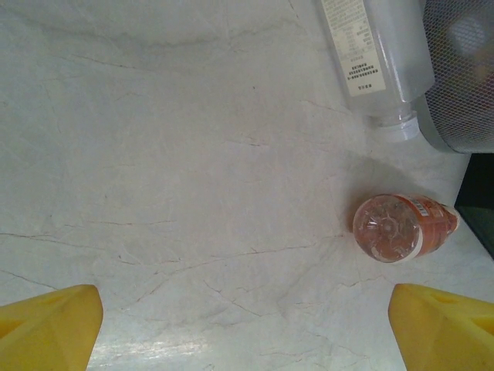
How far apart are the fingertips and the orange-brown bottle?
~19.4 cm.

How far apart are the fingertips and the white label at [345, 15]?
~22.3 cm.

